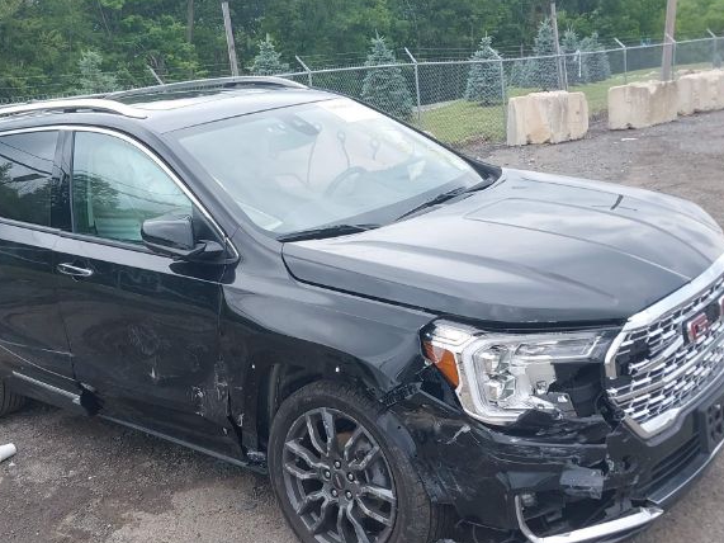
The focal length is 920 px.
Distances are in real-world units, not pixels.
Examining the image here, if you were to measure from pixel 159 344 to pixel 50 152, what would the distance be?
1330mm

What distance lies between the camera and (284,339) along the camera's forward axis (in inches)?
142

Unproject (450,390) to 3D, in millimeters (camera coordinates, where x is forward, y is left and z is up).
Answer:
(3223, -309, -415)

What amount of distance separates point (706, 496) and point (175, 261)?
2.50m

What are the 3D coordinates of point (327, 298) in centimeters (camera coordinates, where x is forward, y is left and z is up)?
(354, 13, -11)

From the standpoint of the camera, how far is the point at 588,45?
5705 centimetres

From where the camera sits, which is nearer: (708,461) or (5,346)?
(708,461)

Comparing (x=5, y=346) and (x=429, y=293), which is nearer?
(x=429, y=293)

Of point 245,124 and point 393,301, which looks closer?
point 393,301

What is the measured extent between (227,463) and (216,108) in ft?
5.93

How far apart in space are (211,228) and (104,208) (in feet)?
2.71

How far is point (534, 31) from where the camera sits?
81.6m

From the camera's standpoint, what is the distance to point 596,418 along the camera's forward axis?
320 cm

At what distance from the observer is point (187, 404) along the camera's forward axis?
4143 millimetres

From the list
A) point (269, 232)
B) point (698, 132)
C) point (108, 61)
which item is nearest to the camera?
point (269, 232)

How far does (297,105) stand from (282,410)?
6.12ft

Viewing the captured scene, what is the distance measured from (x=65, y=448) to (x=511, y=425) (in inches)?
122

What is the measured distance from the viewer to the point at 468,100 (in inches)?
908

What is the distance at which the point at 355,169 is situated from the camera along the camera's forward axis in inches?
179

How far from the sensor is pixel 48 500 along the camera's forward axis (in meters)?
4.64

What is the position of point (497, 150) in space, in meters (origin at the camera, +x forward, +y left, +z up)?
(17.05, -2.46, 2.20)

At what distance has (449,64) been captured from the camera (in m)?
18.1

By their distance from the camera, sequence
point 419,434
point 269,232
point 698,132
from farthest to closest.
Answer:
point 698,132
point 269,232
point 419,434
